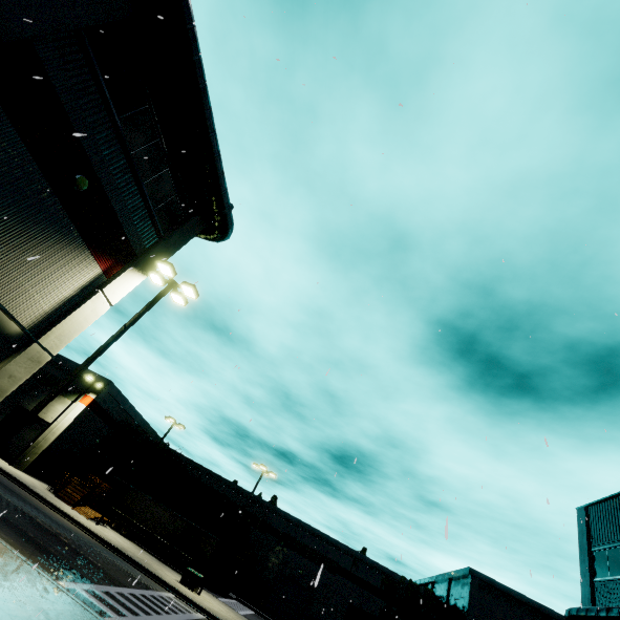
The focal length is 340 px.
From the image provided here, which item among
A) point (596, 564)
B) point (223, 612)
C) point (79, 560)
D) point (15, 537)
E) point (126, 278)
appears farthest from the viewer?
point (223, 612)

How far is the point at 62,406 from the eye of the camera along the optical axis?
126 ft

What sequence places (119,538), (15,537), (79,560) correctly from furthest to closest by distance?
(119,538) → (79,560) → (15,537)

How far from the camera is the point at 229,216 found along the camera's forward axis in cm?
1604

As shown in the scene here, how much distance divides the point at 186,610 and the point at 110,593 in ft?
26.7

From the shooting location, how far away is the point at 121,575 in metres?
19.3

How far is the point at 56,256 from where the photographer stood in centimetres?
1080

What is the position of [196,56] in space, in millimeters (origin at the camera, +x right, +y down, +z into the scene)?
(-3812, -8659, 11261)

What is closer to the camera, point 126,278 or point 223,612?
point 126,278

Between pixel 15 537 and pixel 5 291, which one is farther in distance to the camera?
pixel 15 537

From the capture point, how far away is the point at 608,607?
16686mm

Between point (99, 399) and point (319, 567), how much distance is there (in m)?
36.2

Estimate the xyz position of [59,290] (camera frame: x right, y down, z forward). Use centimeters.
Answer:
(-821, -70, 1127)

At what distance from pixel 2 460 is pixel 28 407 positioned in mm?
5484

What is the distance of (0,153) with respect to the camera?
28.4 ft

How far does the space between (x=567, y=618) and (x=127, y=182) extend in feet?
103

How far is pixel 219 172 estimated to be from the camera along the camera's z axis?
1436 centimetres

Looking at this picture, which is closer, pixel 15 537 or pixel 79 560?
pixel 15 537

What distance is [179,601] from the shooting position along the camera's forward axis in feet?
72.2

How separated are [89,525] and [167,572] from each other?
7.30 meters

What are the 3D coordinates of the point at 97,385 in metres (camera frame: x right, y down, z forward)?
(-24.26, 8.50, 39.48)

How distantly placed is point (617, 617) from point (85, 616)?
2253cm

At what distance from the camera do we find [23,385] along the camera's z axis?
40.3 meters
